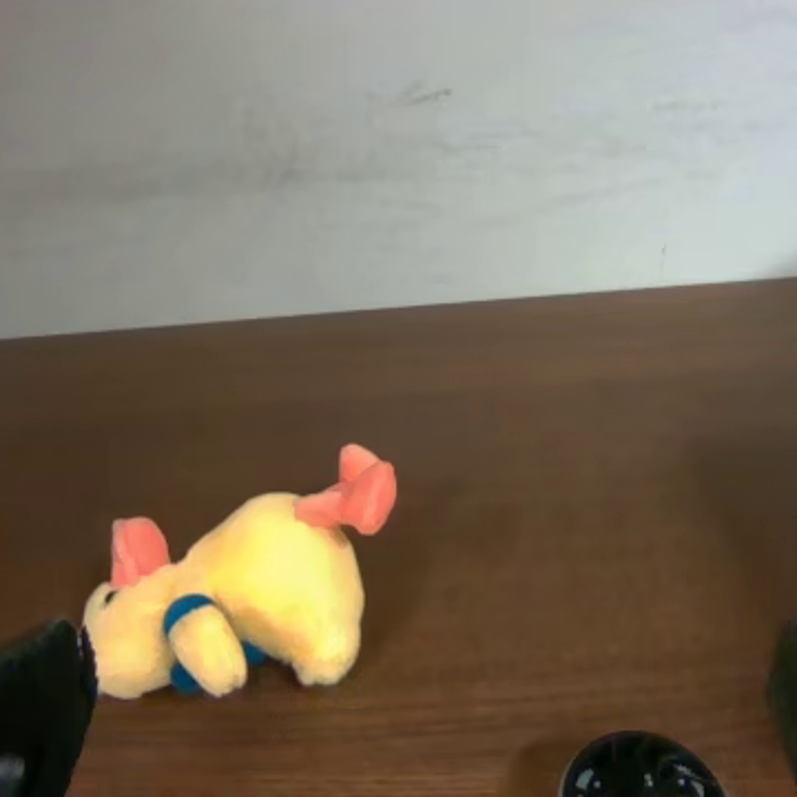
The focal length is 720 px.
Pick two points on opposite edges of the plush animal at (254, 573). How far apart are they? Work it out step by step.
Physical span: about 11.6 cm
Edge pixels: (97, 589), (354, 563)
Span in the image = sqrt((354 - 97)^2 + (589 - 563)^2) = 258 px
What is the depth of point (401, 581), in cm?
34.2
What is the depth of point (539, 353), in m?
0.530
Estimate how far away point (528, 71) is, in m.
0.530
